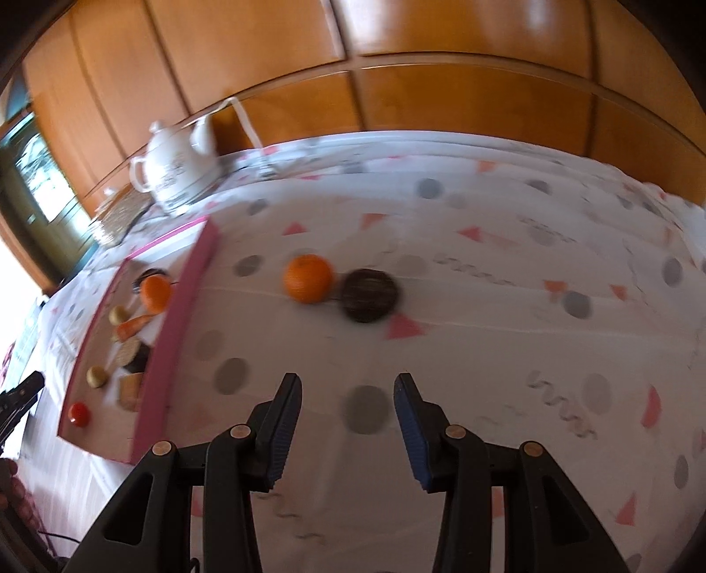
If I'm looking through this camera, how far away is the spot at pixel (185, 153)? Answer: About 36.2 centimeters
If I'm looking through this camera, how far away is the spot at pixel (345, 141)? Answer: About 38.3 centimeters
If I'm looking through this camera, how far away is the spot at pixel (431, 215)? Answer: About 25.7 centimeters
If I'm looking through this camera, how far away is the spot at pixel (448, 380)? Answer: About 15.5 centimeters
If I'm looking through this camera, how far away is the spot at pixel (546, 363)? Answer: About 14.3 centimeters
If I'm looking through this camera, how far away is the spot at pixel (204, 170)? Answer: About 40.6 centimeters
